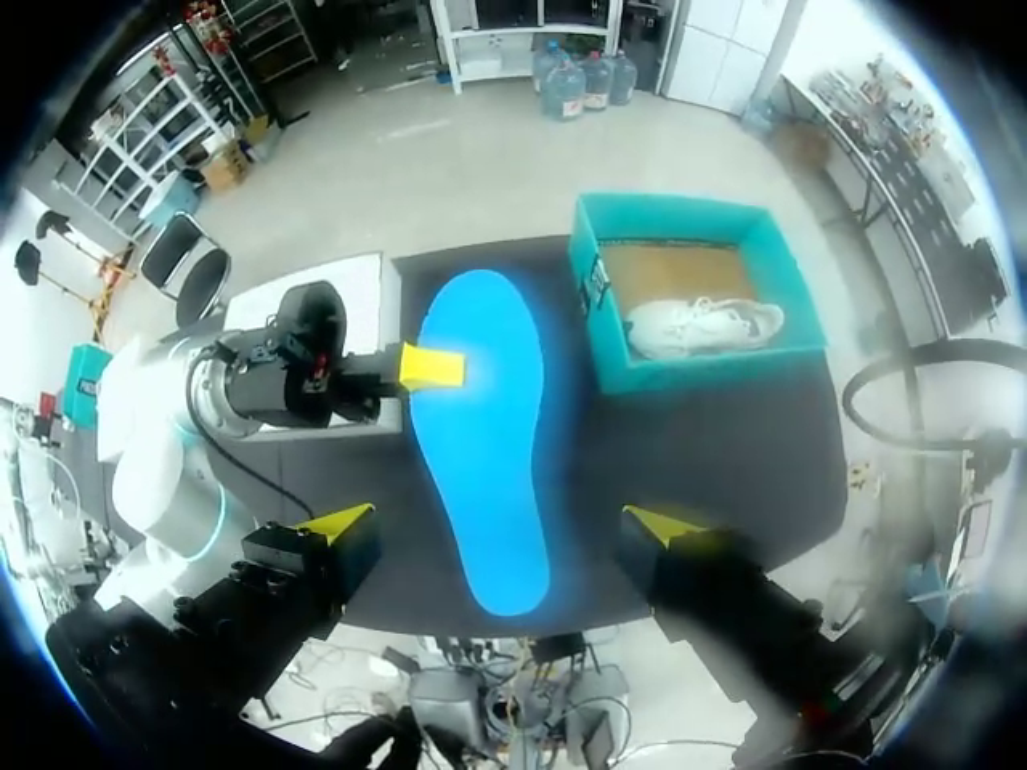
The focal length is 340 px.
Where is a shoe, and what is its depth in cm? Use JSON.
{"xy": [665, 328], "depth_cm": 46.3}
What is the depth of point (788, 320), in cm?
45.1
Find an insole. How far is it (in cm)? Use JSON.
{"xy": [472, 429], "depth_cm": 20.8}
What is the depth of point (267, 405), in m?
0.19
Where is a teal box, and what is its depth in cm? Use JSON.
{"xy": [607, 215], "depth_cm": 49.3}
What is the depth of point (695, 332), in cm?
44.8
